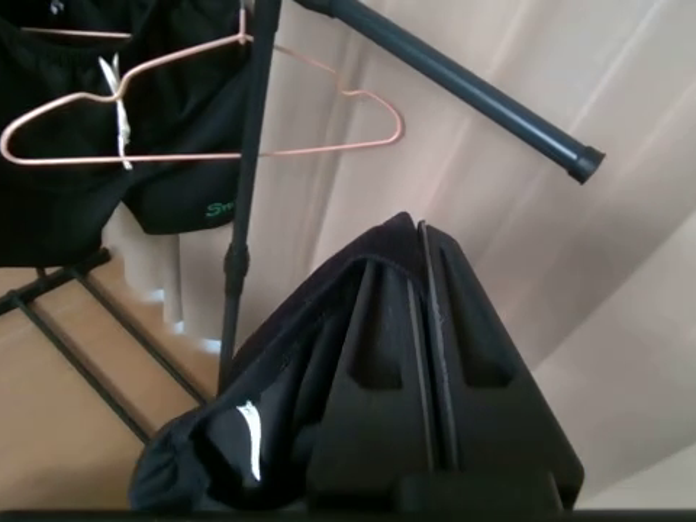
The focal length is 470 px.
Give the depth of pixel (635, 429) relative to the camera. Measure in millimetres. 607 millimetres
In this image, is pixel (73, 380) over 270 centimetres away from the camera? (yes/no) No
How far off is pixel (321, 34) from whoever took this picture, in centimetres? 66.1 centimetres
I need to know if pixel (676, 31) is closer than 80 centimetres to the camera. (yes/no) Yes
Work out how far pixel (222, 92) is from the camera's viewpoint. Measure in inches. 29.9 inches
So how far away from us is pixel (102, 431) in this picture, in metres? 1.248 metres
